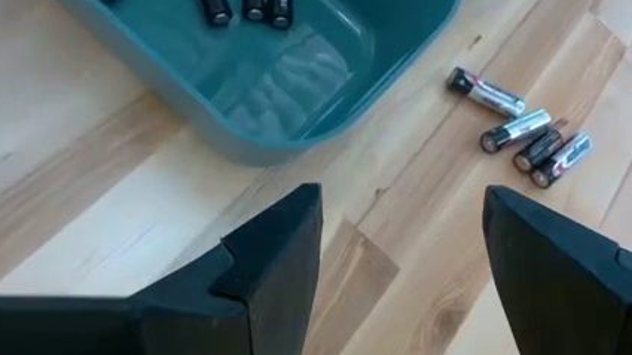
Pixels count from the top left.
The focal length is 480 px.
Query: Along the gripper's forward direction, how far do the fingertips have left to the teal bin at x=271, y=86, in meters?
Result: 0.157
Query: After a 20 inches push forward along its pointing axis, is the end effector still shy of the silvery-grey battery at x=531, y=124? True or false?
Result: False.
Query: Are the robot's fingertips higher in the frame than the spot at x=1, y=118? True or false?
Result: False.
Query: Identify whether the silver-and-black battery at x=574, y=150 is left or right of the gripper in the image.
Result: right
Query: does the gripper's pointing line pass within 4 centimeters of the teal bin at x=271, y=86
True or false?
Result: False.
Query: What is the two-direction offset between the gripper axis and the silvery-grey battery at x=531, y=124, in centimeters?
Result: 9.4 to the right; 4.5 down
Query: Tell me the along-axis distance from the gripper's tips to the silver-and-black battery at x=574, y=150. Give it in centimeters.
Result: 18.3
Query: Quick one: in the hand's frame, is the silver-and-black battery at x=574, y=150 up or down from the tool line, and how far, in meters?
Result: 0.062 down
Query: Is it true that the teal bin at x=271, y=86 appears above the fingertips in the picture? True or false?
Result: True.
